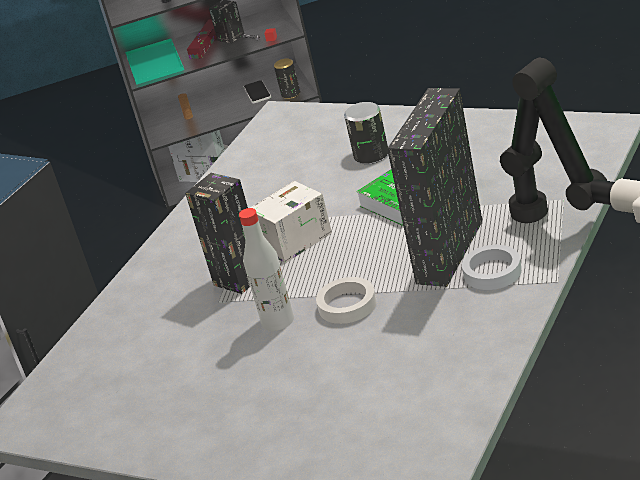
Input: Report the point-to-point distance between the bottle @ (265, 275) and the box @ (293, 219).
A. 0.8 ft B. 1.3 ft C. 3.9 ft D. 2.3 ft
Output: A.
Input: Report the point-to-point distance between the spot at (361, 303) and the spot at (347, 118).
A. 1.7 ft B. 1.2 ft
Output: A.
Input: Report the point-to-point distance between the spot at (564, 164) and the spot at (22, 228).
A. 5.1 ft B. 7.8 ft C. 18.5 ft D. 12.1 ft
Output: A.
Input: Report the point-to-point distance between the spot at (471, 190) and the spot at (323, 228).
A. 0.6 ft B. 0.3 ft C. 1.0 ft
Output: C.
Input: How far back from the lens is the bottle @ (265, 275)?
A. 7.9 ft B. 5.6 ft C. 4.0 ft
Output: A.
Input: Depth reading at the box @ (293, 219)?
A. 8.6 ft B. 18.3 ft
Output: A.
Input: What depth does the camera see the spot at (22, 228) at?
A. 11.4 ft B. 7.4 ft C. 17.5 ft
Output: A.
